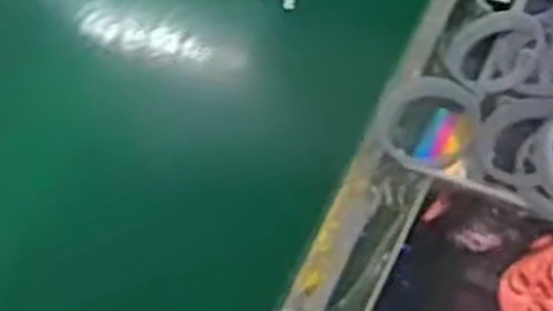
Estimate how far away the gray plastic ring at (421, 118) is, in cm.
60.4
